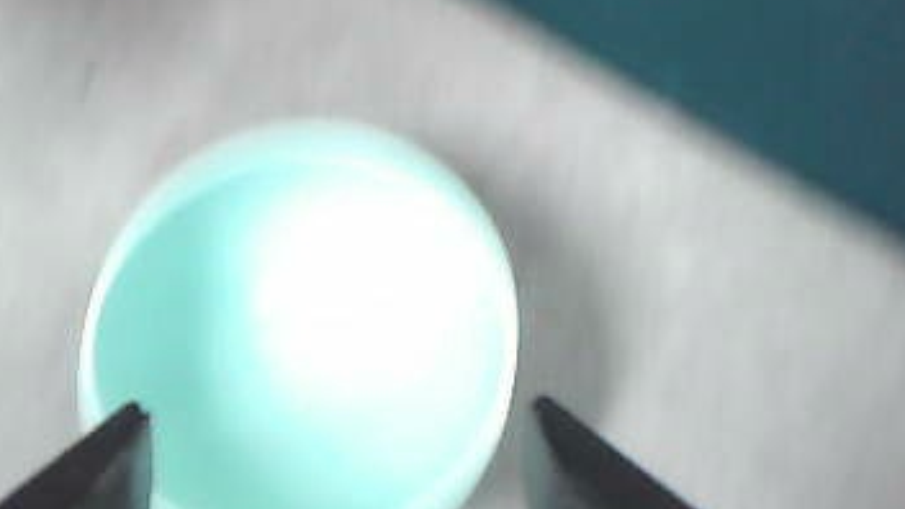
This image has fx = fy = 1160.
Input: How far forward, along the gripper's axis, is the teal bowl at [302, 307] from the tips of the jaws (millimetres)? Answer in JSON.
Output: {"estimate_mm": 226}
